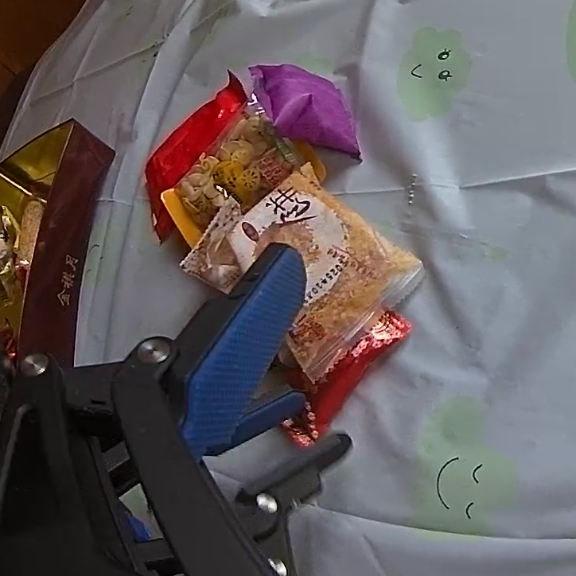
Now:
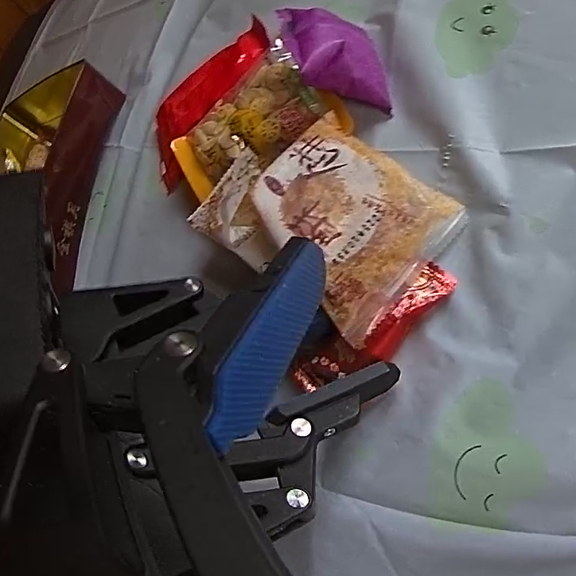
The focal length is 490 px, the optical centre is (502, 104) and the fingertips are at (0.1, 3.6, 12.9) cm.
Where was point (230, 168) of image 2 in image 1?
[216, 215]
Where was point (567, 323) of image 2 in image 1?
[529, 341]
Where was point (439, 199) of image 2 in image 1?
[397, 254]
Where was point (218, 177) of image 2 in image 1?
[205, 225]
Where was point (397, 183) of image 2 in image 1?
[360, 237]
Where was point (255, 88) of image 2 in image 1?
[235, 141]
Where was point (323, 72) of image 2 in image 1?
[294, 123]
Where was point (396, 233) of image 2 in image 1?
[356, 283]
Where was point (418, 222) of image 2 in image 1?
[376, 274]
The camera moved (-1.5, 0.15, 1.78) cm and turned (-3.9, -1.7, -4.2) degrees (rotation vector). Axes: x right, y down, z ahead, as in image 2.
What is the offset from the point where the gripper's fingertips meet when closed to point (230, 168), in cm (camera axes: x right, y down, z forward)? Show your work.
In image 1: (216, 215)
Lens distortion: too large to triangulate
Depth ≈ 22.9 cm
Right of the camera ≈ -14.4 cm
Down from the camera ≈ 3.4 cm
From the fingertips = (right, down, depth) − fingertips = (-14.4, 3.4, 22.9) − (0.1, 3.6, 12.9) = (-14.5, -0.2, 10.0) cm
Is that point where the fingertips would close? no
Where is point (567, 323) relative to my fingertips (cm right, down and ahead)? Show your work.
In image 1: (529, 341)
Lens distortion: too large to triangulate
Depth ≈ 17.4 cm
Right of the camera ≈ 2.5 cm
Down from the camera ≈ 8.4 cm
From the fingertips = (right, down, depth) − fingertips = (2.5, 8.4, 17.4) − (0.1, 3.6, 12.9) = (2.4, 4.8, 4.5) cm
Is that point where the fingertips would close? no
